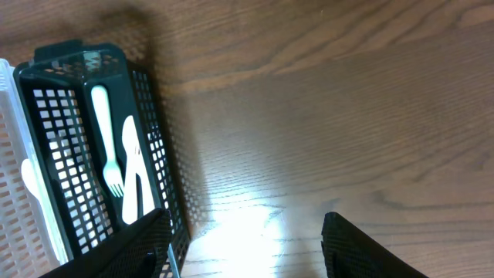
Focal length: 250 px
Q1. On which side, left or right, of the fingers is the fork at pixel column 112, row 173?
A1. Left!

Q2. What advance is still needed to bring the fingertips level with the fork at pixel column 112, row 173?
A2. That'd be 8.7 in.

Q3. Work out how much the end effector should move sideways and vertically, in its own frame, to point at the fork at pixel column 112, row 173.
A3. It's 7.3 in to the left and 4.6 in down in the gripper's frame.

